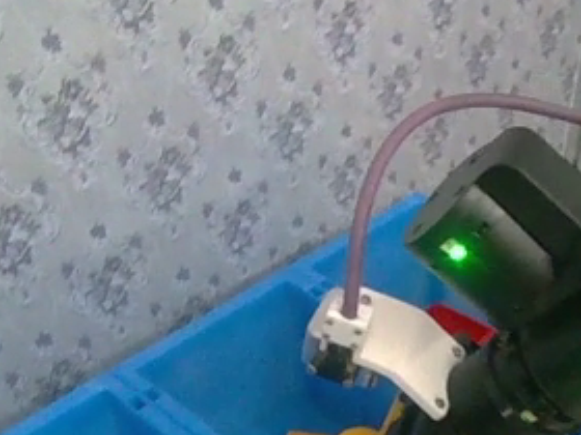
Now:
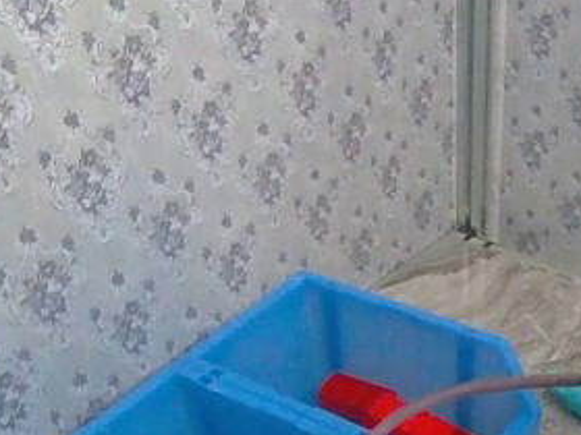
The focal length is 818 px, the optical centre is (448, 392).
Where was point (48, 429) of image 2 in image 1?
[147, 320]
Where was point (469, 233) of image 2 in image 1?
hidden
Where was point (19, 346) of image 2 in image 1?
[132, 232]
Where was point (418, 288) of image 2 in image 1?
hidden
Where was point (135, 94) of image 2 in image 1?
out of view
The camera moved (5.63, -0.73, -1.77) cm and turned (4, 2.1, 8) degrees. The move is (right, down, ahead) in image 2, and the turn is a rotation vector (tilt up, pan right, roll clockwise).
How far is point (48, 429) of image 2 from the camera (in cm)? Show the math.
Match in image 1: (147, 320)
Lens distortion: small
With the camera's turn undone = (147, 320) rotated by (-4, -2.1, -8) degrees = (110, 422)
Disparity in x = 110 - 48 = 62 px
Pixels from centre = 110 - 448 = -338 px
Depth = (focal length * move right - pixels from centre * move ahead) / disparity = (818 * 5.63 - (-338) * (-1.77)) / 62 = (4605.34 - 598.26) / 62 = 4007.08 / 62 = 64.6 cm
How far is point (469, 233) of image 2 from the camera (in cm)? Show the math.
Match in image 1: hidden, so can't triangulate
Estimated depth: about 104.9 cm
